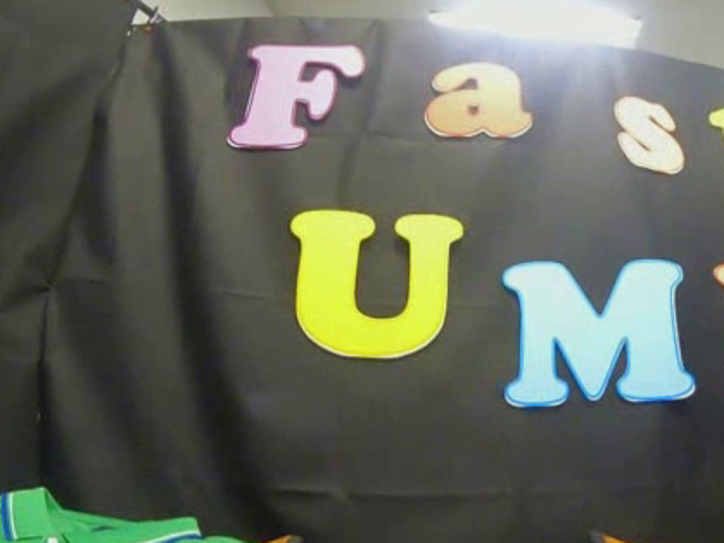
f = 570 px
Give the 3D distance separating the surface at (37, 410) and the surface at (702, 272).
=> 52.2 in
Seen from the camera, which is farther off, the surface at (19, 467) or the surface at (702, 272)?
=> the surface at (702, 272)
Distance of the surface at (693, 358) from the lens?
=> 37.1 in
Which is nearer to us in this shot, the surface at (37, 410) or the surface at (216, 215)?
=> the surface at (37, 410)
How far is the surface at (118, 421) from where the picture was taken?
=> 37.7 in
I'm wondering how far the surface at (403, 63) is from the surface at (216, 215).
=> 23.5 in
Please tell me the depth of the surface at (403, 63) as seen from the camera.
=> 49.7 in
